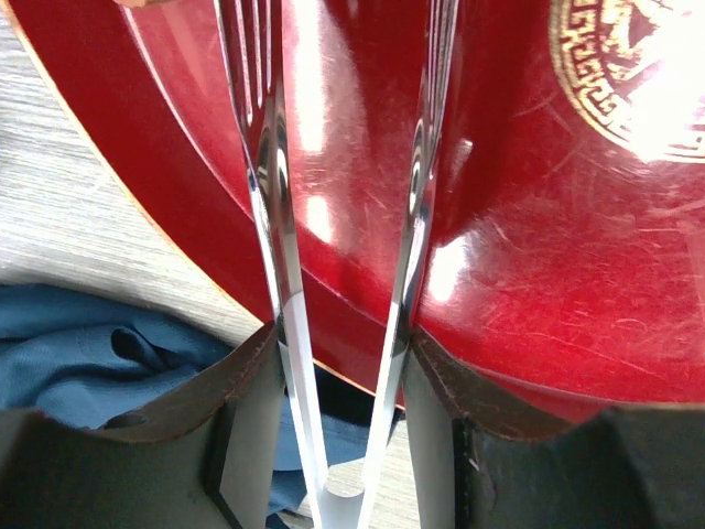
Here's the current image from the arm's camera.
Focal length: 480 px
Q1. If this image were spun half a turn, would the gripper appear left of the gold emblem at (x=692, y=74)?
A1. no

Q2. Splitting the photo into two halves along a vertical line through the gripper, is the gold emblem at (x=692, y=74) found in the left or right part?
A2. right

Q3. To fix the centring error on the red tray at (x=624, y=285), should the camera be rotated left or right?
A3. right

